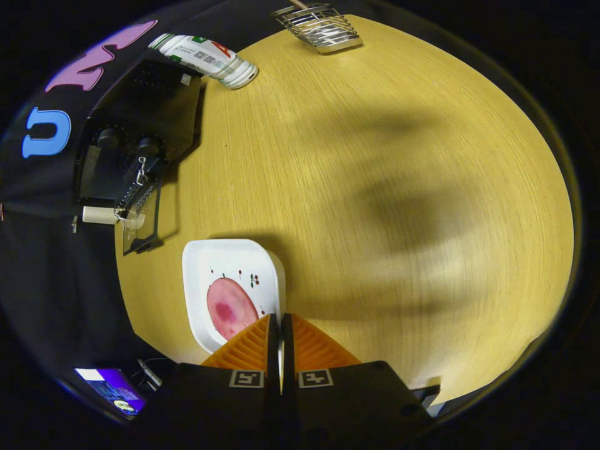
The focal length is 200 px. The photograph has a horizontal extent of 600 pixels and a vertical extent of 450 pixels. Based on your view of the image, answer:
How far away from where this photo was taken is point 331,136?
173 mm

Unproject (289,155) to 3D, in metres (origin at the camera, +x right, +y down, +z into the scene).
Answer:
(-0.009, -0.079, 0.194)

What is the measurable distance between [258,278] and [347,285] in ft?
0.259

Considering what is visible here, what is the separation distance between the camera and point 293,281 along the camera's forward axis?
0.633ft

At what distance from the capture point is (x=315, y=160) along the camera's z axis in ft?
0.594

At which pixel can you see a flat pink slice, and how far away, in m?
(229, 307), 0.189 m

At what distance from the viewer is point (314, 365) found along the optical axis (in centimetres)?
7.4

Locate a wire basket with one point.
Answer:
[320, 28]

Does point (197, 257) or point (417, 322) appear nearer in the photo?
point (417, 322)

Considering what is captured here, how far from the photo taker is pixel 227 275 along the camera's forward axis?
19.6 cm

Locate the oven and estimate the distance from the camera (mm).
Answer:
[142, 137], 192 mm

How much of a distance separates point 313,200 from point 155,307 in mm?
479

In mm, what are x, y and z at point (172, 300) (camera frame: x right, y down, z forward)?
(-245, 168, 316)

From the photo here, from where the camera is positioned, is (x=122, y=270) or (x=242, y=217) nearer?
(x=242, y=217)

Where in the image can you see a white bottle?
(207,59)

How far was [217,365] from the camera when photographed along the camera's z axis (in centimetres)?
6.9

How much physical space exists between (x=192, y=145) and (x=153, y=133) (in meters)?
0.087

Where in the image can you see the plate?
(229, 259)

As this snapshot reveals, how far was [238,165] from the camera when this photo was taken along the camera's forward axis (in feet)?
0.748

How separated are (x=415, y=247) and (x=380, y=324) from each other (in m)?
0.082

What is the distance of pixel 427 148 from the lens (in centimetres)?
13.3

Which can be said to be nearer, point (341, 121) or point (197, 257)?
point (341, 121)
